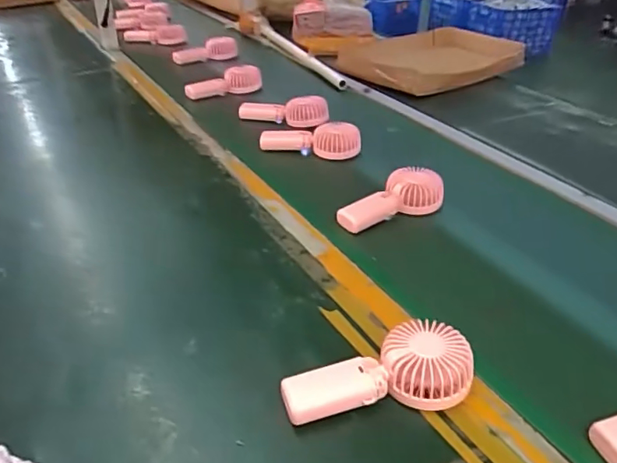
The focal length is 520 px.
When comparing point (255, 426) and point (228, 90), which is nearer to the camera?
point (255, 426)

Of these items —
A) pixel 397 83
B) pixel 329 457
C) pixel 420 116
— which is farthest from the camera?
pixel 397 83

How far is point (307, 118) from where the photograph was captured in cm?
104.1

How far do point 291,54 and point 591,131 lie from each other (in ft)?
2.54

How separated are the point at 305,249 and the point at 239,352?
20.0 centimetres

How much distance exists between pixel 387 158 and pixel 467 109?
367 millimetres

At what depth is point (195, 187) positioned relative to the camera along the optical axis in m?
0.85

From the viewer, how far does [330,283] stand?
634 millimetres

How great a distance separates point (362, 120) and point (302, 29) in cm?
52.4

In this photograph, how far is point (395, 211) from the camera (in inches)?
30.50

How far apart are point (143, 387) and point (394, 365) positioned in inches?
9.56

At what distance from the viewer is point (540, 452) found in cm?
45.7

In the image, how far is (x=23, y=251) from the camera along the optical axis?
695mm

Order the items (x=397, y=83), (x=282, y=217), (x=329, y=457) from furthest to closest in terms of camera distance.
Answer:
(x=397, y=83) > (x=282, y=217) > (x=329, y=457)

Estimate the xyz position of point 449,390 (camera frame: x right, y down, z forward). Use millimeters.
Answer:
(131, 147, 476)

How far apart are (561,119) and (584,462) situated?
879 mm

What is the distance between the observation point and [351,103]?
114.3 centimetres

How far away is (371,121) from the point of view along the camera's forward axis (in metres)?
1.06

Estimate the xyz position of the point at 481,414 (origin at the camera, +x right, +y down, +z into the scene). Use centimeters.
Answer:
(16.3, 17.1, 48.3)

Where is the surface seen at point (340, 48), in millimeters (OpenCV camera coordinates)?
(93, -527, 1475)

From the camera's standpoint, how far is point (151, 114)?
3.519 feet

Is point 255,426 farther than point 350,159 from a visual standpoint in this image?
No

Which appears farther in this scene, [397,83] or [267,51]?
[267,51]
